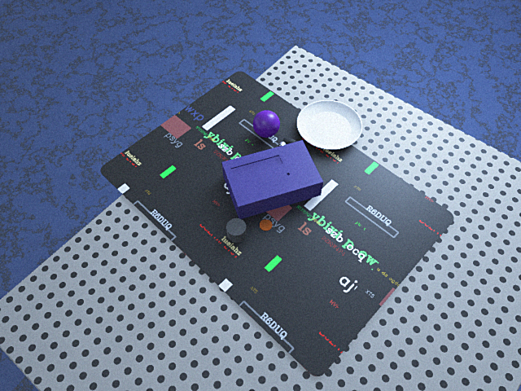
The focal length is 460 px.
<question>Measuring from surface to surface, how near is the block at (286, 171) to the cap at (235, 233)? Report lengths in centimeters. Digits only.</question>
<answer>1.3</answer>
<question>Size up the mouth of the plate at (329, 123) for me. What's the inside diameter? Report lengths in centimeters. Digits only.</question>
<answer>13.5</answer>
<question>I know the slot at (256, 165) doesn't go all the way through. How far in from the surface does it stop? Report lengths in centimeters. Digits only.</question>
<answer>0.3</answer>
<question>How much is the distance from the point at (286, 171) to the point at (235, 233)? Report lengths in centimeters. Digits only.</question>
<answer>15.5</answer>
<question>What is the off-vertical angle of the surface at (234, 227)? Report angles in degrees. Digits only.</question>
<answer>90</answer>
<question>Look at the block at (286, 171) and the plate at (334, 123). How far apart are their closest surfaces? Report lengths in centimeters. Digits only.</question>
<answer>2.5</answer>
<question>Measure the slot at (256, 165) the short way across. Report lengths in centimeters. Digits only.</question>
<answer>2.2</answer>
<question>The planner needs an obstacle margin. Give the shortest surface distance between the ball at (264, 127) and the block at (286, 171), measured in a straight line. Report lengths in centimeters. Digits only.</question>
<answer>5.0</answer>
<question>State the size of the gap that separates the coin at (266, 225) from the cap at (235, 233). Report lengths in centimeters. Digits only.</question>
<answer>2.7</answer>
